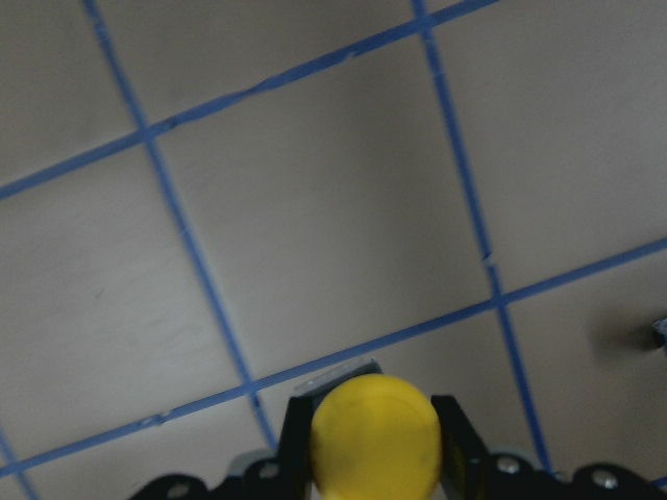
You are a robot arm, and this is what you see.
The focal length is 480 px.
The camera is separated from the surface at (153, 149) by 40 cm.
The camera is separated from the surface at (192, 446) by 47 cm.
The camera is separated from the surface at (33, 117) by 40 cm.
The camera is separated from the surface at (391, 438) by 14 cm.
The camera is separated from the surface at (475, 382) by 45 cm.
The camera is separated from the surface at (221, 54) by 38 cm.
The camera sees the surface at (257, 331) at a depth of 44 cm.
